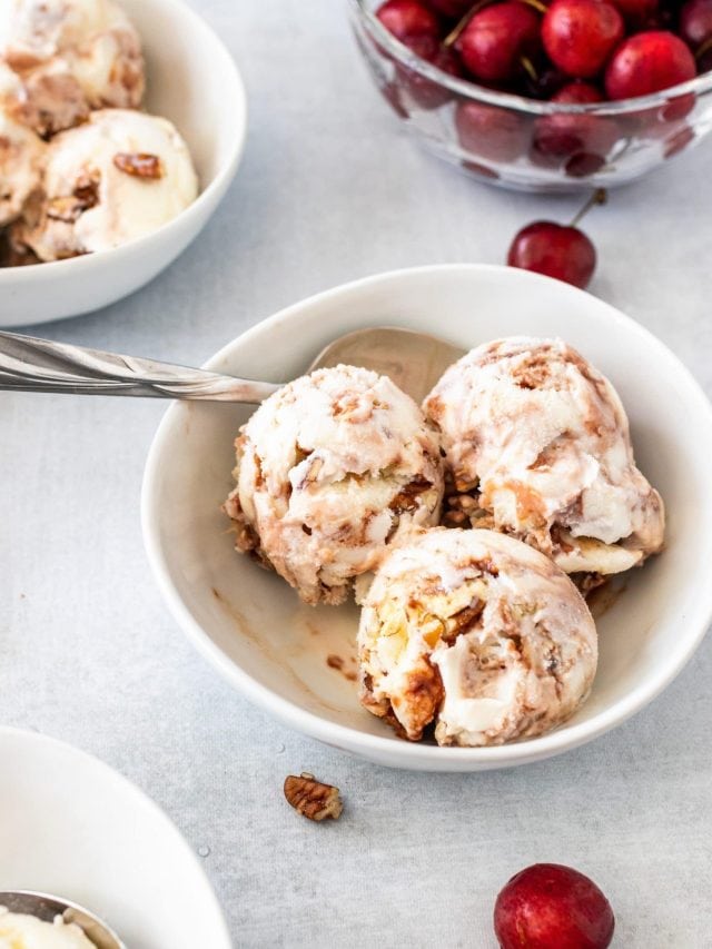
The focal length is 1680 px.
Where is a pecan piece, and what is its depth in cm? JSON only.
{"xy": [313, 797], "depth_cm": 34.6}
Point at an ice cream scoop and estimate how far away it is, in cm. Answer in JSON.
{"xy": [546, 453], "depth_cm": 35.0}
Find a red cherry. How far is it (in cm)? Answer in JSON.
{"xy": [552, 911], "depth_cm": 32.2}
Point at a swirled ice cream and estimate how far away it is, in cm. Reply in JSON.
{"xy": [334, 480], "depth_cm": 35.0}
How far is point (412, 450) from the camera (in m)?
0.35
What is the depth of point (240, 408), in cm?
37.7
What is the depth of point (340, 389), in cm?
35.6
